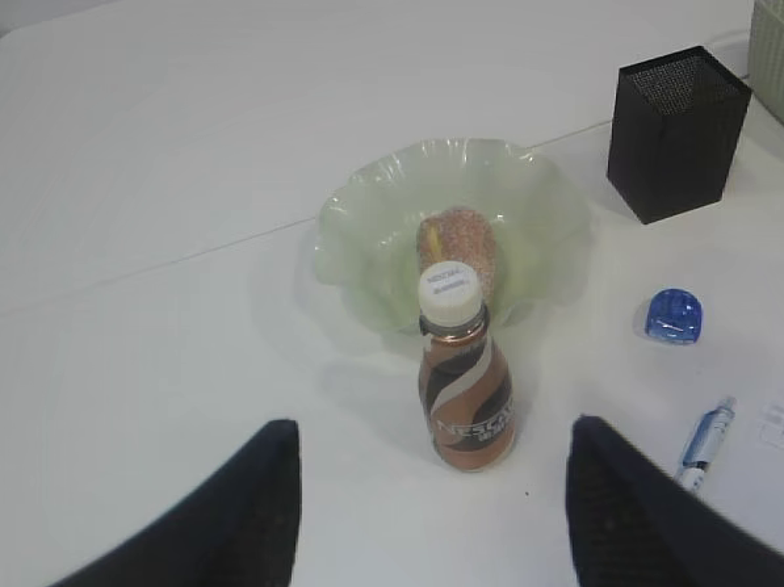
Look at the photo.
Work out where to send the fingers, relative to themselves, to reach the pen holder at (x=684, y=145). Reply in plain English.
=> Move 19.2cm right, 0.2cm up and 39.6cm forward.
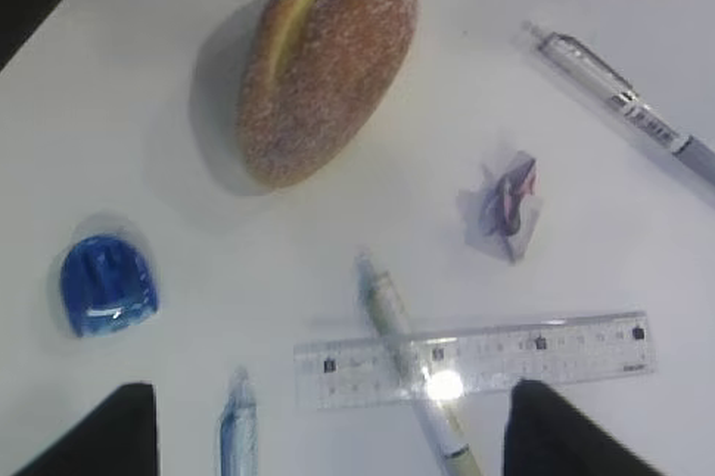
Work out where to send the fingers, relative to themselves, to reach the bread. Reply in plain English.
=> Move 0.4cm right, 5.1cm up and 19.7cm forward.
